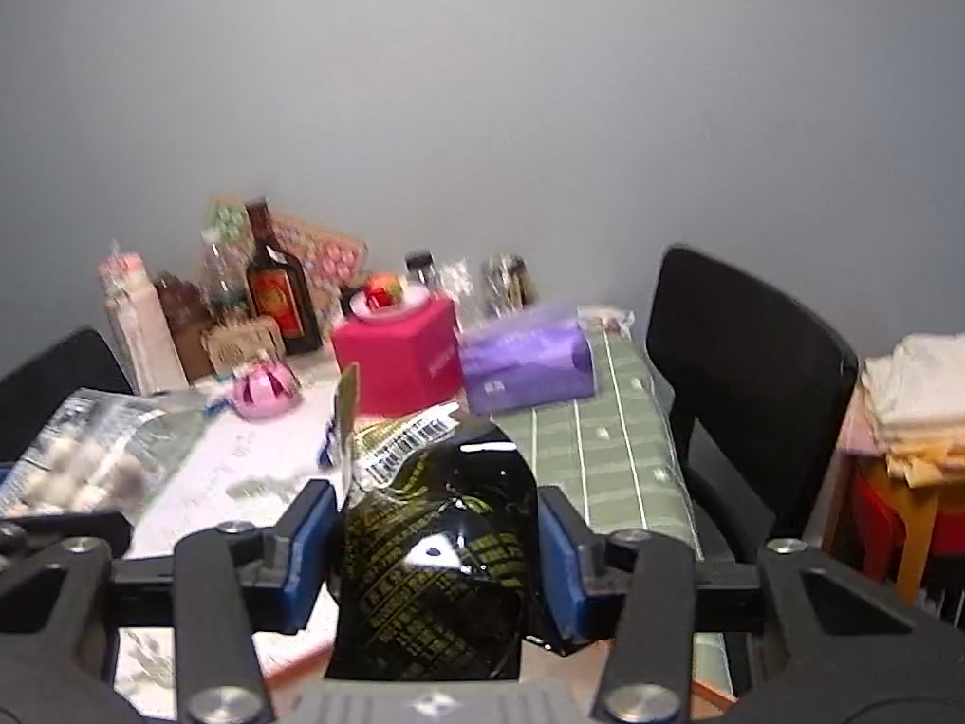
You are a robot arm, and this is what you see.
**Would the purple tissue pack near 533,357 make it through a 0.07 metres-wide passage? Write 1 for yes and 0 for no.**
0

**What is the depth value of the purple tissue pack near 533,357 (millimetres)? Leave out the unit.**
778

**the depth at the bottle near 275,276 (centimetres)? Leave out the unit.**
106.4

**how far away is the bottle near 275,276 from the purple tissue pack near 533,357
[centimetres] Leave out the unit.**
46.7

